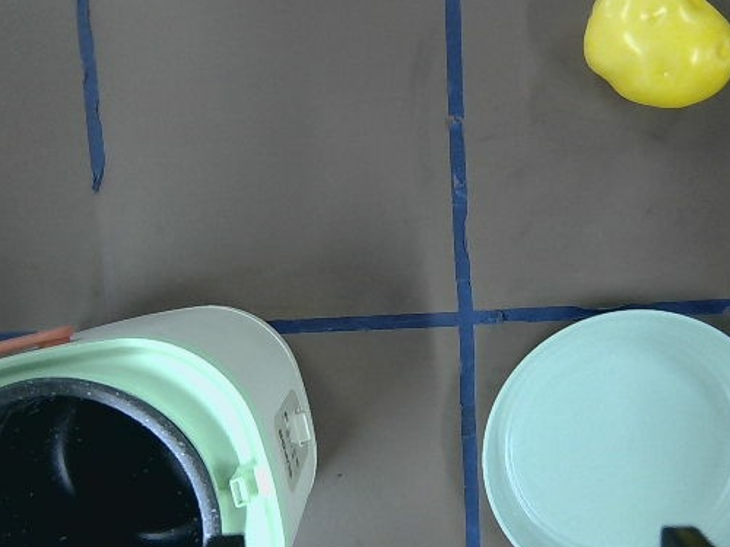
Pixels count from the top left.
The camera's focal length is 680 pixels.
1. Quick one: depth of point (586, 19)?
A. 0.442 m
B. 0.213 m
A
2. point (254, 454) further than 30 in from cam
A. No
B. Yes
A
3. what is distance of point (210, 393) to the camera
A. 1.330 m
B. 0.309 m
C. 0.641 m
B
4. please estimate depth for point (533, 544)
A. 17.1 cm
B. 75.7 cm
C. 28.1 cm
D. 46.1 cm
D
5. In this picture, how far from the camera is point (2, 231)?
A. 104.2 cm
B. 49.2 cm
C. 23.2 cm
B
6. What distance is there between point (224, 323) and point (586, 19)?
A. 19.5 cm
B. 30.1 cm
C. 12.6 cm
B
